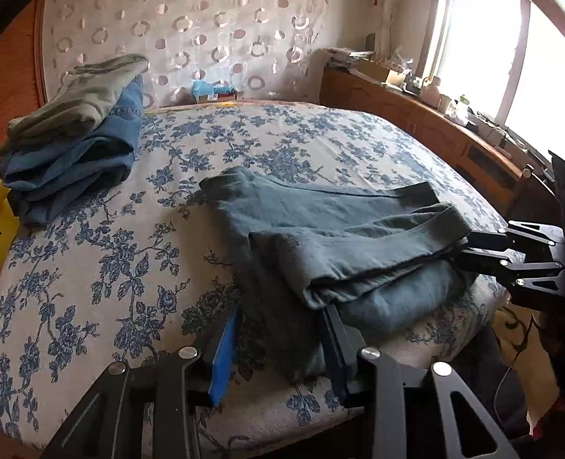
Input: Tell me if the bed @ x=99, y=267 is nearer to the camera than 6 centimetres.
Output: No
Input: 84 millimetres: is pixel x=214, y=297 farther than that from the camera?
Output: Yes
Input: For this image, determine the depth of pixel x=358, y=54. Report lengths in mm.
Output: 1672 millimetres
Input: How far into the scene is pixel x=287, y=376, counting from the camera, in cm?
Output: 11.6 centimetres
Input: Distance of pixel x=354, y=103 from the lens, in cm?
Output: 180.6 centimetres
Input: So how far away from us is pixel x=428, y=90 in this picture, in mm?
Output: 1404 millimetres
